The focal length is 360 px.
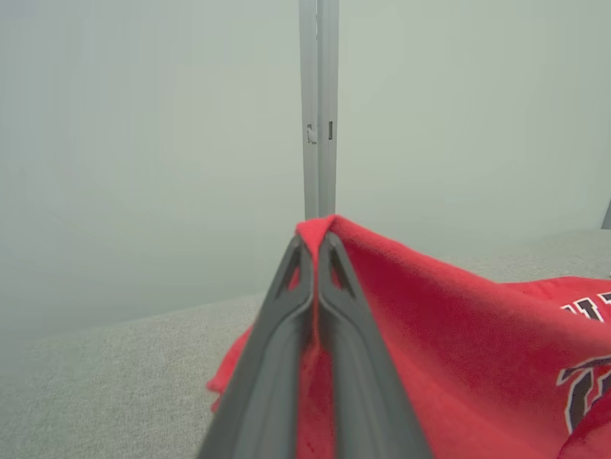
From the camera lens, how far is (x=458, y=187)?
662 millimetres

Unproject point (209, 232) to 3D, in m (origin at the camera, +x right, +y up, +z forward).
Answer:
(-0.143, -0.005, 0.542)

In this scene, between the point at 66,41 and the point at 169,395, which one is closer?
the point at 169,395

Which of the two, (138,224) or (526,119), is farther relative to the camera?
(526,119)

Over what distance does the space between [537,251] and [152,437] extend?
0.503m

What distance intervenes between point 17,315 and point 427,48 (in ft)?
2.339

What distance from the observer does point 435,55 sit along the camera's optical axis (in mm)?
545

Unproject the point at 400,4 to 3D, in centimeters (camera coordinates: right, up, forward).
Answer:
(13.3, 31.5, 50.0)

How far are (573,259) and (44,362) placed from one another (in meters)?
0.604

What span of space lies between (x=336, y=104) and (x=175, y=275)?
354mm

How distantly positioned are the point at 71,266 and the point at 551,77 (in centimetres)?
83.7

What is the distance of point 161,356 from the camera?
324 mm

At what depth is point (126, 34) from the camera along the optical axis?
16.47 inches

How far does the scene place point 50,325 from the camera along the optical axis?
0.523 metres

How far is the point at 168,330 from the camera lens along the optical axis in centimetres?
35.7

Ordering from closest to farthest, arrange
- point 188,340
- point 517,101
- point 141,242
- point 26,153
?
point 188,340 < point 26,153 < point 141,242 < point 517,101

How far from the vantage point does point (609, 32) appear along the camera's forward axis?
0.636 metres

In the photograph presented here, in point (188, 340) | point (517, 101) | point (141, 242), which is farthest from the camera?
point (517, 101)

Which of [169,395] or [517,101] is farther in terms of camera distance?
[517,101]

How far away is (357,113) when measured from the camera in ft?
1.788

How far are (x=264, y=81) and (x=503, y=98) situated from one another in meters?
0.419

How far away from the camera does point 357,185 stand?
0.596 metres

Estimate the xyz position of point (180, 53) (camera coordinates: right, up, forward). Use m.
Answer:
(-0.155, 0.219, 0.443)
